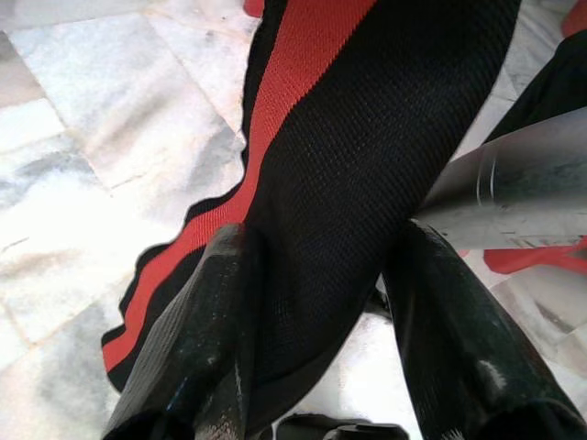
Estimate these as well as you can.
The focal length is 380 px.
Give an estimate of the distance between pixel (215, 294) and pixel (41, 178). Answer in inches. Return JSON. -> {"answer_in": 38.4}
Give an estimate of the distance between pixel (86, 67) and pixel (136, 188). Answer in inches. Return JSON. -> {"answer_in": 15.4}
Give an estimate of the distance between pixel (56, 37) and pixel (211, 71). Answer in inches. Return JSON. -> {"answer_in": 16.9}
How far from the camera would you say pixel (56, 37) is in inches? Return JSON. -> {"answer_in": 39.2}
